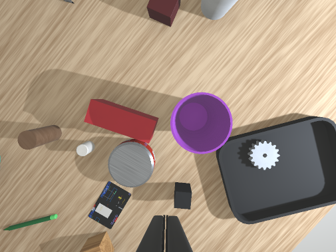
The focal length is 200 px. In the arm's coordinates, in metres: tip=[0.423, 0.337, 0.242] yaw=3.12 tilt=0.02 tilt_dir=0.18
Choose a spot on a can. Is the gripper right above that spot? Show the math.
Can: at (132, 163)
Going straight down, the gripper lands at: (170, 142)
Gap right in the image ~ -0.068 m
Gap up in the image ~ -0.033 m
Image right, in the arm's axes = (cos(yaw), sin(yaw)) = (cos(3.12), sin(3.12)) = (-1.000, 0.022)
Image up, in the arm's axes = (-sin(yaw), cos(yaw)) = (-0.022, -1.000)
Move = gap right * image right + gap up * image up = -0.068 * (-1.000, 0.022) + (-0.033) * (-0.022, -1.000) = (0.069, 0.032) m
Target = tip + move = (0.423, 0.337) + (0.069, 0.032) = (0.492, 0.369) m
Distance to move = sqrt(0.069**2 + 0.032**2) = 0.076 m
Lined up (within 0.02 m)? 0.076 >= 0.02, so no
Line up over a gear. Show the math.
Gear: at (264, 158)
Going straight down, the gripper lands at: (170, 142)
Gap right in the image ~ 0.177 m
Gap up in the image ~ -0.021 m
Image right, in the arm's axes = (cos(yaw), sin(yaw)) = (cos(3.12), sin(3.12)) = (-1.000, 0.022)
Image up, in the arm's axes = (-sin(yaw), cos(yaw)) = (-0.022, -1.000)
Move = gap right * image right + gap up * image up = 0.177 * (-1.000, 0.022) + (-0.021) * (-0.022, -1.000) = (-0.177, 0.025) m
Target = tip + move = (0.423, 0.337) + (-0.177, 0.025) = (0.246, 0.362) m
Distance to move = sqrt((-0.177)**2 + 0.025**2) = 0.179 m
Lined up to begin with (within 0.02 m)? 0.179 >= 0.02, so no
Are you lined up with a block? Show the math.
Block: at (182, 195)
Going straight down, the gripper lands at: (170, 142)
Gap right in the image ~ 0.025 m
Gap up in the image ~ -0.087 m
Image right, in the arm's axes = (cos(yaw), sin(yaw)) = (cos(3.12), sin(3.12)) = (-1.000, 0.022)
Image up, in the arm's axes = (-sin(yaw), cos(yaw)) = (-0.022, -1.000)
Move = gap right * image right + gap up * image up = 0.025 * (-1.000, 0.022) + (-0.087) * (-0.022, -1.000) = (-0.023, 0.088) m
Target = tip + move = (0.423, 0.337) + (-0.023, 0.088) = (0.400, 0.425) m
Distance to move = sqrt((-0.023)**2 + 0.088**2) = 0.091 m
Lined up (within 0.02 m)? 0.091 >= 0.02, so no
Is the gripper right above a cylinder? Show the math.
Cylinder: at (85, 148)
Going straight down, the gripper lands at: (170, 142)
Gap right in the image ~ -0.155 m
Gap up in the image ~ -0.010 m
Image right, in the arm's axes = (cos(yaw), sin(yaw)) = (cos(3.12), sin(3.12)) = (-1.000, 0.022)
Image up, in the arm's axes = (-sin(yaw), cos(yaw)) = (-0.022, -1.000)
Move = gap right * image right + gap up * image up = -0.155 * (-1.000, 0.022) + (-0.010) * (-0.022, -1.000) = (0.155, 0.007) m
Target = tip + move = (0.423, 0.337) + (0.155, 0.007) = (0.578, 0.344) m
Distance to move = sqrt(0.155**2 + 0.007**2) = 0.155 m
Lined up (within 0.02 m)? 0.155 >= 0.02, so no
